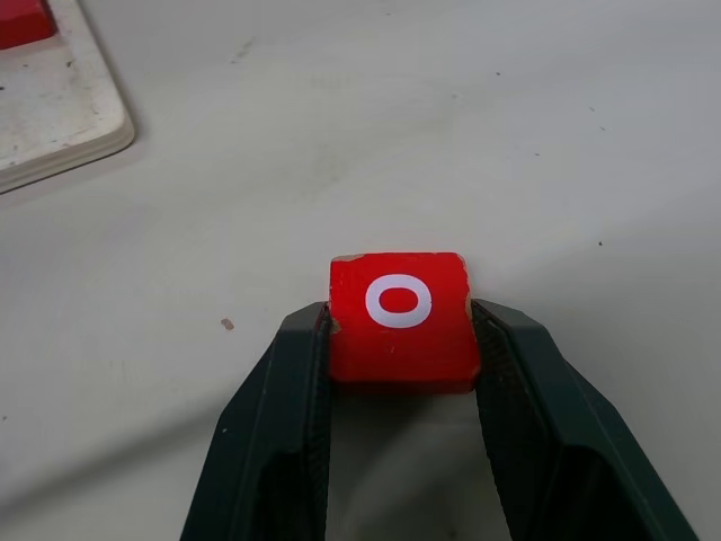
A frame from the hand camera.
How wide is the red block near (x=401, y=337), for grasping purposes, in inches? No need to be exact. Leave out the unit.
1
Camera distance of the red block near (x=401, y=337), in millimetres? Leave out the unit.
89
